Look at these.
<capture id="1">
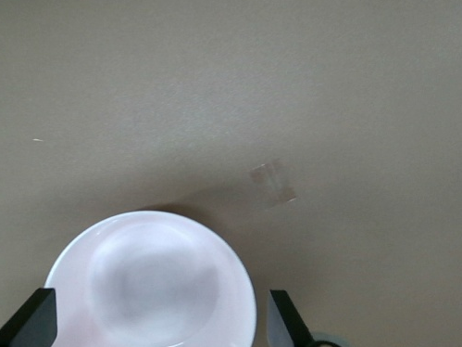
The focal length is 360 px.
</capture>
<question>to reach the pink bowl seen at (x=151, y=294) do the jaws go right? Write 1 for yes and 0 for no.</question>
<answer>0</answer>
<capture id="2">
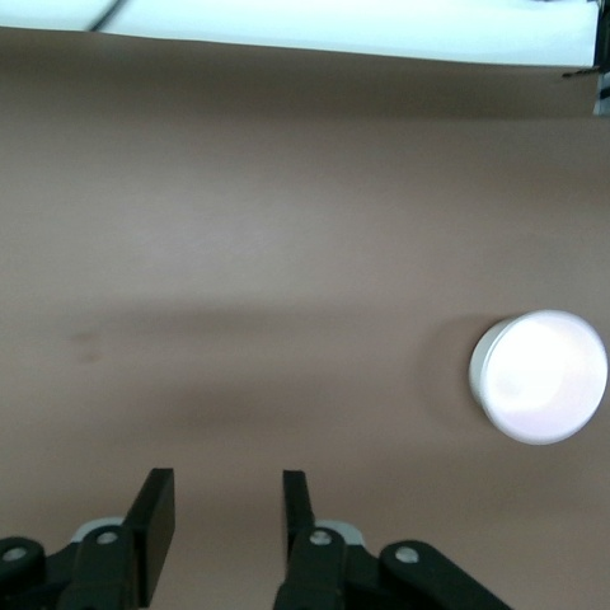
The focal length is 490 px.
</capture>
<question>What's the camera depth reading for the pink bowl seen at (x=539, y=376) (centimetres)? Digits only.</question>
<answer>49.5</answer>
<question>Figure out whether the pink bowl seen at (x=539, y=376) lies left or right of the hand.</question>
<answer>right</answer>
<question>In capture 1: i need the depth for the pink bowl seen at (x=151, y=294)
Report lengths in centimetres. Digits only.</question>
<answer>24.1</answer>
